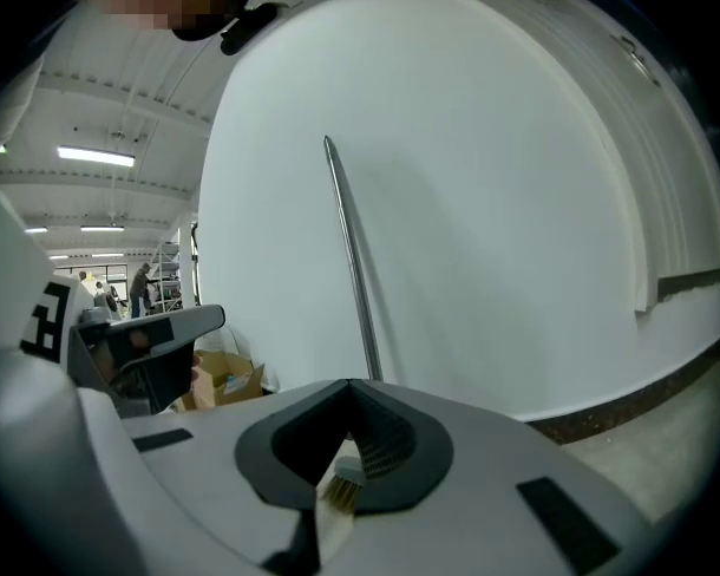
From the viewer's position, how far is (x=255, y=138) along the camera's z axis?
18.16 inches

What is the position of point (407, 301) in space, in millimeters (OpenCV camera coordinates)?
(85, 24, 313)

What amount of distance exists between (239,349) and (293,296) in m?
0.354

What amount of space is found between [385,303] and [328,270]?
5.54 inches

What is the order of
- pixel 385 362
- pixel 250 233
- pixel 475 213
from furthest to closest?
pixel 250 233 → pixel 385 362 → pixel 475 213

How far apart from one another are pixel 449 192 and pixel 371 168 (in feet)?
0.535

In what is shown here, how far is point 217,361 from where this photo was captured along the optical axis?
19.94 inches

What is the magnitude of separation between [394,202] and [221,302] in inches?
26.56

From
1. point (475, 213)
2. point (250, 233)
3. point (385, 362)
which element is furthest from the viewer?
point (250, 233)

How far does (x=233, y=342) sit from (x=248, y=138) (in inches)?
30.11

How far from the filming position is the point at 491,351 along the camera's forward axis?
10.32 inches

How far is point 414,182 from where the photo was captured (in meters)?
0.296

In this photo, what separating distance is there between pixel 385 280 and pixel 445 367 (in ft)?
0.643

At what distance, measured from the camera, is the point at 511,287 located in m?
0.247

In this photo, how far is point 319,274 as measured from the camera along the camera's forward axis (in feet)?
1.271

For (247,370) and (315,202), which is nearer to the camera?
(315,202)

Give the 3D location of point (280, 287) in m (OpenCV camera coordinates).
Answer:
(-0.206, -0.001, 0.437)

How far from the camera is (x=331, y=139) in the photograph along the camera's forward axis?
0.352 meters

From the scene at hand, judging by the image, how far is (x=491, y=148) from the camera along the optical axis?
0.771 ft

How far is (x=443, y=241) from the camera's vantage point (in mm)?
286

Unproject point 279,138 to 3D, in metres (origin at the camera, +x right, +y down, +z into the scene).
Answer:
(-0.244, -0.457, 0.418)

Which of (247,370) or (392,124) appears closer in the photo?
(392,124)

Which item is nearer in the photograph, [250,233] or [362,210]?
[362,210]
